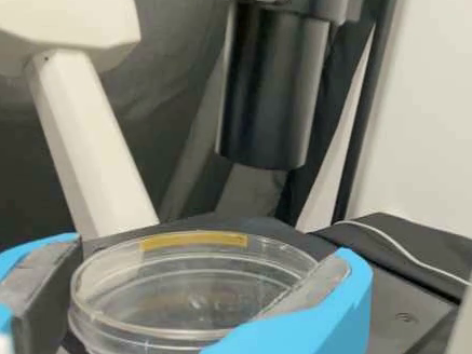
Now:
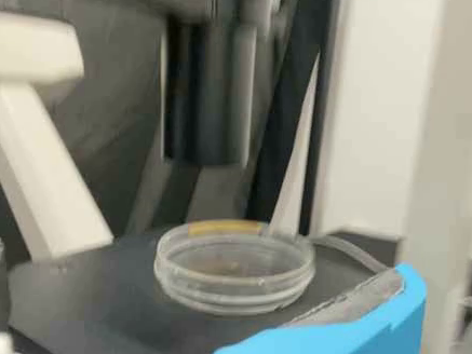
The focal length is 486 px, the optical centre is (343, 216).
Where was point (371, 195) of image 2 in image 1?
[411, 184]
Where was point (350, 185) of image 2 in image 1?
[391, 170]
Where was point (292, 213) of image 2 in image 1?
[329, 193]
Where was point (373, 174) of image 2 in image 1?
[416, 162]
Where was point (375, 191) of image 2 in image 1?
[416, 180]
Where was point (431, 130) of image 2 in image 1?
out of view
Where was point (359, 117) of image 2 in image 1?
[407, 101]
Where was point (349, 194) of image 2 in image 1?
[389, 180]
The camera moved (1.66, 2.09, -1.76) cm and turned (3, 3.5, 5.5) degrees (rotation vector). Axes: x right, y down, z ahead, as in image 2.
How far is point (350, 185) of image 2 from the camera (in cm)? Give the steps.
Match in image 1: (391, 170)
Lens distortion: small
Without the rotation = (391, 170) rotated by (-3, -3.5, -5.5) degrees = (358, 193)
Disparity in x = 358 − 350 = 8 px, too small to triangulate
Estimated depth ≈ 109.7 cm
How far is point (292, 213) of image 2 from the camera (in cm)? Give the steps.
Match in image 1: (329, 193)
Lens distortion: small
Without the rotation = (329, 193) rotated by (-3, -3.5, -5.5) degrees = (298, 221)
Disparity in y = 221 − 213 = 8 px, too small to triangulate
Estimated depth ≈ 113.0 cm
